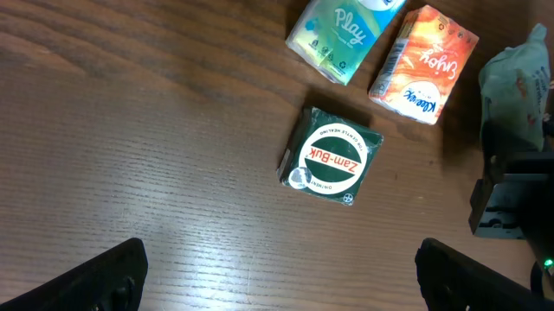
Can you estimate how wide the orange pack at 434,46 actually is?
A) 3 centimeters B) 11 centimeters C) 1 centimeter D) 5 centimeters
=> D)
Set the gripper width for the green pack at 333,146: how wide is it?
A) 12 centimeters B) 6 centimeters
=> B)
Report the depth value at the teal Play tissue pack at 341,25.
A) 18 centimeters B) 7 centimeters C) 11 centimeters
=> A)
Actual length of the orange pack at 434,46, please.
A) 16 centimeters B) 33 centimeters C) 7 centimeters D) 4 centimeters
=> C)
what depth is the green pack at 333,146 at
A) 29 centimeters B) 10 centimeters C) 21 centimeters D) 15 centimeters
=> C)
